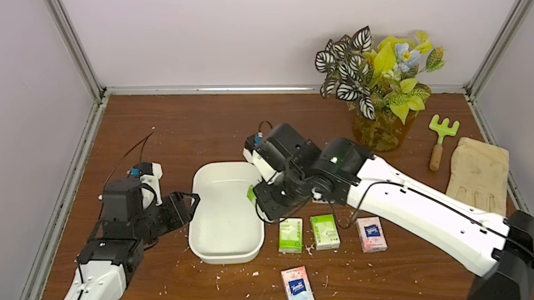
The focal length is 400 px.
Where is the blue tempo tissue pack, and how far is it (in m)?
(299, 291), 0.825 m
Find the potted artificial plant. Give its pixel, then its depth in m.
(383, 87), 0.932 m
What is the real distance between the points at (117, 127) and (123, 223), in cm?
57.2
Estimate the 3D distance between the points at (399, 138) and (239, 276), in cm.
57.0
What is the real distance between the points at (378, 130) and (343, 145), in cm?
57.7
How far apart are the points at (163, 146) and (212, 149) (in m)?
0.139
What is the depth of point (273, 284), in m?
0.860
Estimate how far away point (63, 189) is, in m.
1.081
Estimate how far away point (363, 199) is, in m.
0.505
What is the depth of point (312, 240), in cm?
92.3
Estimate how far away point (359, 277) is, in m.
0.869
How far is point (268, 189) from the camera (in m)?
0.674
